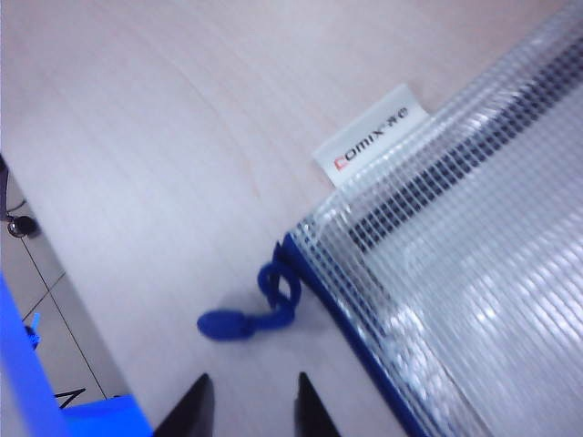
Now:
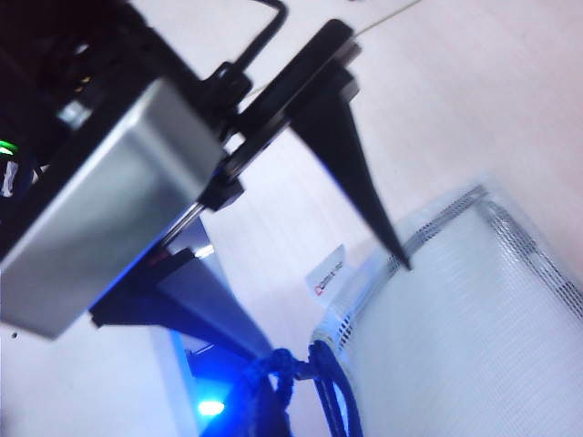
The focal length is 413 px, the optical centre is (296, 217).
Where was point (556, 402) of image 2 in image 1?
out of view
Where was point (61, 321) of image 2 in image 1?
moved
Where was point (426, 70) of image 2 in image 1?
out of view
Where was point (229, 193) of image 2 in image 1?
moved
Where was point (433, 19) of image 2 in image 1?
out of view
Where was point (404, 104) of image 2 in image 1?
out of view
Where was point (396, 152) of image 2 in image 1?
out of view
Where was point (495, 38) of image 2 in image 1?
out of view
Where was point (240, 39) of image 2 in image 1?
out of view
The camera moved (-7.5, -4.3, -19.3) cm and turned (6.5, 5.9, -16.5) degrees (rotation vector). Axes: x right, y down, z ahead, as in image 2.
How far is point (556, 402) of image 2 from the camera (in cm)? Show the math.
In image 1: out of view, so can't triangulate
Estimated depth ≈ 29.6 cm
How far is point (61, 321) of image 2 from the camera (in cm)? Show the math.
In image 1: it moved, so can't triangulate
Estimated depth ≈ 9.9 cm
